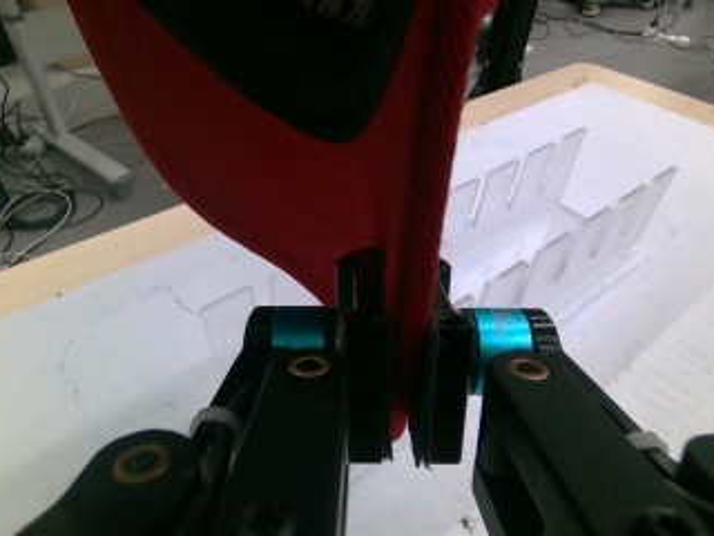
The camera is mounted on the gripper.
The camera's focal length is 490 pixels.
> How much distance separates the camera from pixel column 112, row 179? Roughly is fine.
139 cm
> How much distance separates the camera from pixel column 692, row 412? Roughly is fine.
26 cm
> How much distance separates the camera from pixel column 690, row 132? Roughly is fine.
49 cm
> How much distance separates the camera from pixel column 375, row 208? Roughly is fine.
9 cm
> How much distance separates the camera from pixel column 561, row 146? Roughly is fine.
33 cm
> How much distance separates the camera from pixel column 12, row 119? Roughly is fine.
162 cm
